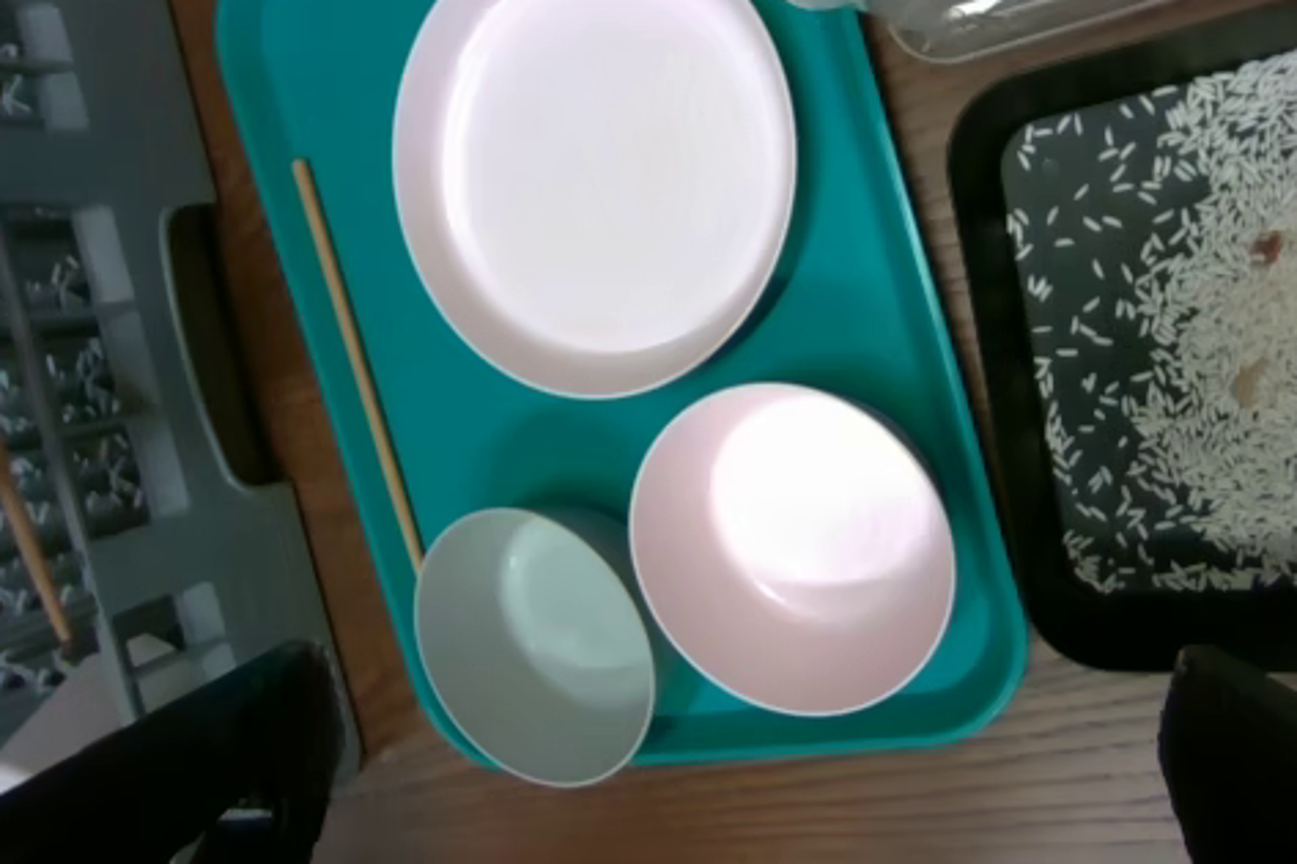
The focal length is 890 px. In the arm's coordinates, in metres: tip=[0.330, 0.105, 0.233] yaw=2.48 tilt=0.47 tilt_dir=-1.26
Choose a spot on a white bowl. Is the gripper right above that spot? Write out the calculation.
White bowl: at (793, 549)
Spot straight below the gripper: (1013, 364)
Offset right in the image ~ -0.080 m
Offset up in the image ~ -0.080 m
Image right, in the arm's axes = (cos(yaw), sin(yaw)) = (cos(2.48), sin(2.48)) = (-0.789, 0.614)
Image up, in the arm's axes = (-sin(yaw), cos(yaw)) = (-0.614, -0.789)
Move = offset right * image right + offset up * image up = -0.080 * (-0.789, 0.614) + (-0.080) * (-0.614, -0.789) = (0.112, 0.014) m
Target = tip + move = (0.330, 0.105) + (0.112, 0.014) = (0.442, 0.119) m
Length of the move = sqrt(0.112**2 + 0.014**2) = 0.113 m
Lined up (within 0.02 m)? 0.113 >= 0.02, so no
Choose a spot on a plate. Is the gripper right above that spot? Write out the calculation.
Plate: at (593, 108)
Spot straight below the gripper: (1013, 364)
Offset right in the image ~ -0.169 m
Offset up in the image ~ 0.093 m
Image right, in the arm's axes = (cos(yaw), sin(yaw)) = (cos(2.48), sin(2.48)) = (-0.789, 0.614)
Image up, in the arm's axes = (-sin(yaw), cos(yaw)) = (-0.614, -0.789)
Move = offset right * image right + offset up * image up = -0.169 * (-0.789, 0.614) + 0.093 * (-0.614, -0.789) = (0.076, -0.177) m
Target = tip + move = (0.330, 0.105) + (0.076, -0.177) = (0.406, -0.072) m
Length of the move = sqrt(0.076**2 + (-0.177)**2) = 0.193 m
Lined up (within 0.02 m)? 0.193 >= 0.02, so no
